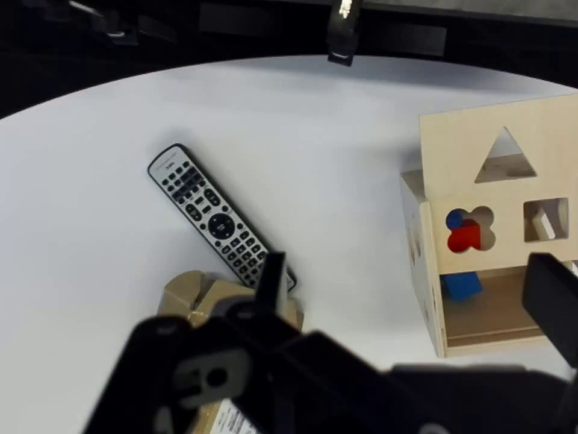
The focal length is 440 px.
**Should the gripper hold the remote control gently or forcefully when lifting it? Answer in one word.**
Gently

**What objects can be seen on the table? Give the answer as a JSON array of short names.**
["remote control", "wooden shape-sorter box", "colored blocks", "brown cardboard-like item"]

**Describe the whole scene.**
A robot gripper hangs over a white table with a curved edge. A remote control with many buttons lies on the table, with a brown item partly hidden behind the gripper. On the right is a wooden box with shaped holes and colored blocks inside.

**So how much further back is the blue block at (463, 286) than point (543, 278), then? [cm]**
28.0cm

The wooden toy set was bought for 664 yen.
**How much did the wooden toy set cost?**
664 yen

